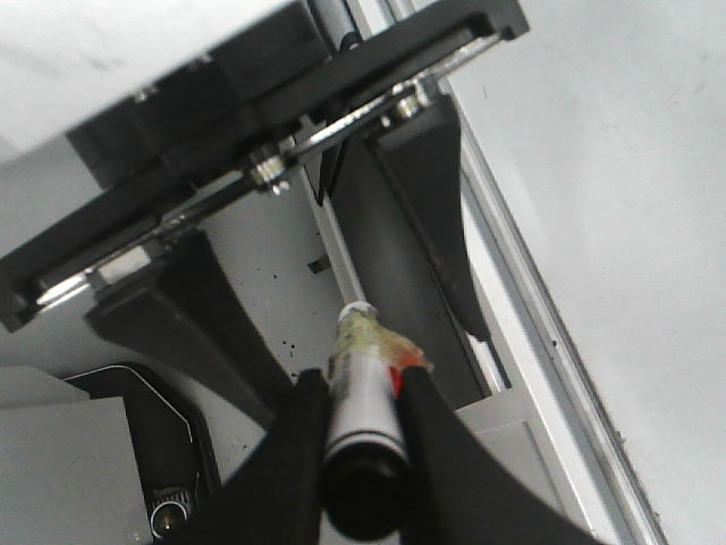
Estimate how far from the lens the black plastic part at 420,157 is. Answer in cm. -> Approx. 13.6 cm
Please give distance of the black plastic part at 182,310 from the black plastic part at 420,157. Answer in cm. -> Approx. 6.9 cm
